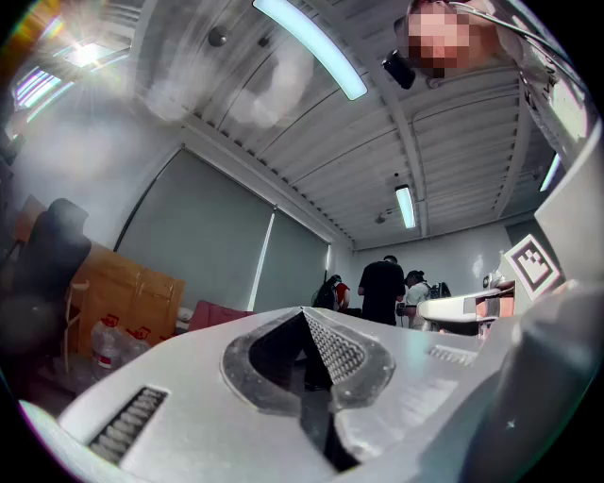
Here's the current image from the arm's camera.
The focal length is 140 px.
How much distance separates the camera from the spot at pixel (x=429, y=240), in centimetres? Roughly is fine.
Looks like 279 cm.
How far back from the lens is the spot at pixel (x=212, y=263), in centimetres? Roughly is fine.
About 154 cm.
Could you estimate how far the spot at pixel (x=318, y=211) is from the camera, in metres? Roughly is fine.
2.91 m from the camera.
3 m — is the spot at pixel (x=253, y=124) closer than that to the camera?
Yes.
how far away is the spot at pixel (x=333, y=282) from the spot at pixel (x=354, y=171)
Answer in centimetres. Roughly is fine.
165 cm or so.
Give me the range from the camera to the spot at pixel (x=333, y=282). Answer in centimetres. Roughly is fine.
183 cm or so.
